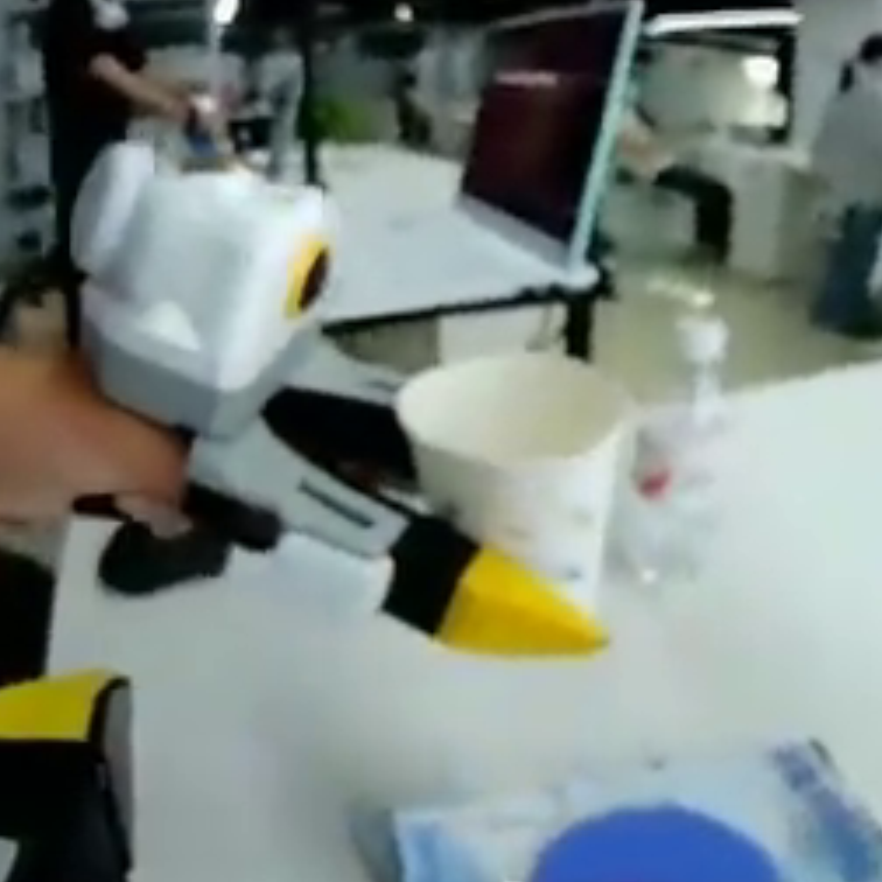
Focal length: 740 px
If motion from the bottle at (673, 509)'s position to the laptop's position continued one more equal step, would it end up to the right or left of the laptop?
A: right
B: left
Answer: B: left
To centre the bottle at (673, 509) in a zoomed-in view, which direction should the image itself be dragged, right or left?
A: left
B: right
Answer: A: left
If the cup were moved to exactly where the bottle at (673, 509) is, would it look bigger in the photo?
A: no
B: yes
Answer: A: no
Assuming they are the same real size, which would fill more of this camera's frame, the laptop or the bottle at (673, 509)?
A: the laptop
B: the bottle
Answer: B: the bottle
